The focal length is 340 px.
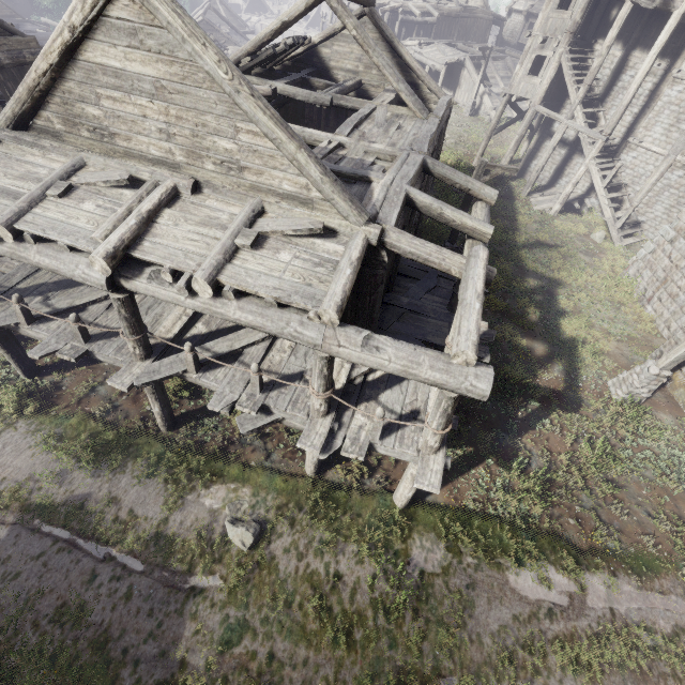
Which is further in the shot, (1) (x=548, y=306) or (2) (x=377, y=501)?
(1) (x=548, y=306)

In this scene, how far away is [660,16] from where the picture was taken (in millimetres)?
16312

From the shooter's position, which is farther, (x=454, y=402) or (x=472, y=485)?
(x=472, y=485)

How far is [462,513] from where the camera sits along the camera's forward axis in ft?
29.9

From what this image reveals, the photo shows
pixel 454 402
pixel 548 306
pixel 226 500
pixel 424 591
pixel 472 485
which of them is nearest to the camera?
pixel 454 402

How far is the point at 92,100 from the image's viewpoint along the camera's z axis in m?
6.78

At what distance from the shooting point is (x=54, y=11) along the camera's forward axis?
4009 centimetres

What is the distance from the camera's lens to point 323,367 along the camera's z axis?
640 centimetres

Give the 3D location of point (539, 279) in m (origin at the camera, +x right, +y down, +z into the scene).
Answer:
(9.47, -3.00, 16.42)

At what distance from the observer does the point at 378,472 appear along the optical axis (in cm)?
959

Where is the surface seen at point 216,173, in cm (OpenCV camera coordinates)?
(-258, -346, 704)

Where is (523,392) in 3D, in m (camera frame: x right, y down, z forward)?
(6.33, 1.74, 11.95)

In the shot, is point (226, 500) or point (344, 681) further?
point (226, 500)

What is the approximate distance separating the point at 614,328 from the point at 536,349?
3.91 metres

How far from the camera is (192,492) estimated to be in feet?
27.9

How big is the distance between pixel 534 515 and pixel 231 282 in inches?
378

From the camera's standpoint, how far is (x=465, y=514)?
29.1ft

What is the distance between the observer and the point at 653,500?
944cm

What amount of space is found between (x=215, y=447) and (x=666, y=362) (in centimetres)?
1363

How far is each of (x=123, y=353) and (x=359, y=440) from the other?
5.68 m

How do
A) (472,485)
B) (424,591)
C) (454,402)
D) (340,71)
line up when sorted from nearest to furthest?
(454,402)
(424,591)
(472,485)
(340,71)

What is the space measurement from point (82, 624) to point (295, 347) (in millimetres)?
6973

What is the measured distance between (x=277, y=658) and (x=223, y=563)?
2.10 metres
